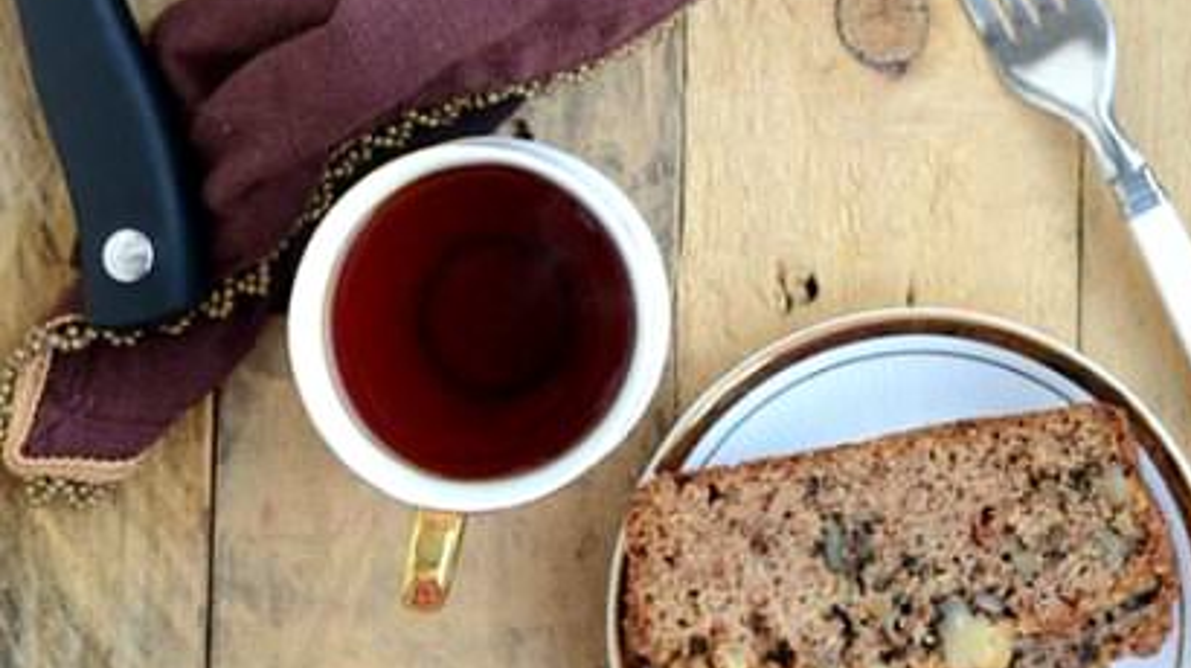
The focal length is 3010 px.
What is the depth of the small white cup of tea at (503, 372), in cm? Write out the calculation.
Opposite edges: (331, 453), (627, 195)
True size ≈ 8.2 cm
Size in the image = √((627 - 331)² + (453 - 195)²) = 393 px
Distance = focal length × true size / size in the image = 3010 × 8.2 / 393 = 62.8 cm
